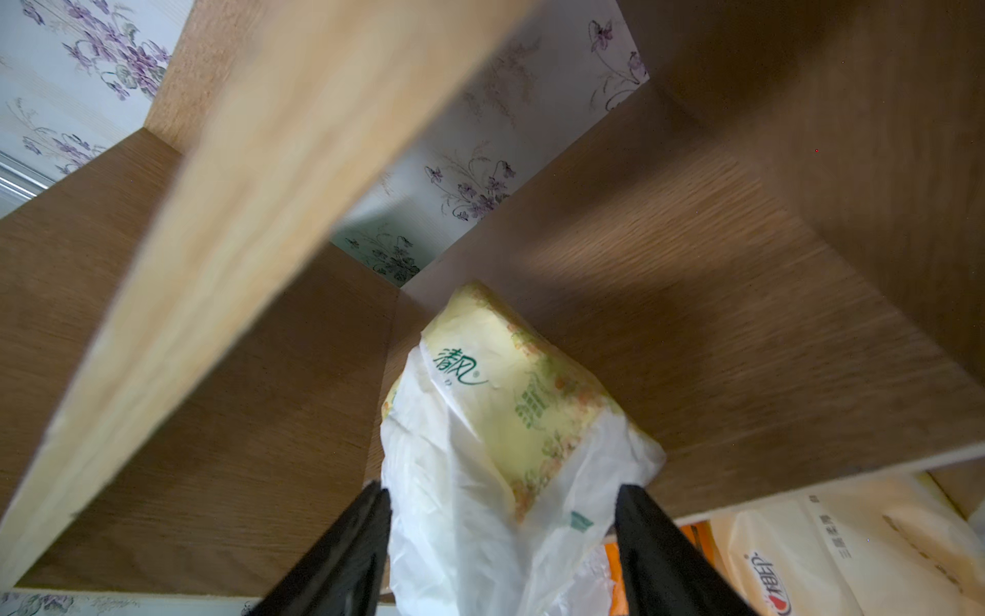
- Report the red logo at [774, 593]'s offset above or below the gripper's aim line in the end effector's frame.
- down by 10.7 centimeters
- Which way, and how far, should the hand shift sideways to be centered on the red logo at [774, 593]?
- right by 13.8 centimeters
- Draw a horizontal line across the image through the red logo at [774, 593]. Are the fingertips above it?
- yes
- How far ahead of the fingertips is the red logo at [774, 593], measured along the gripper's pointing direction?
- 3.2 centimeters
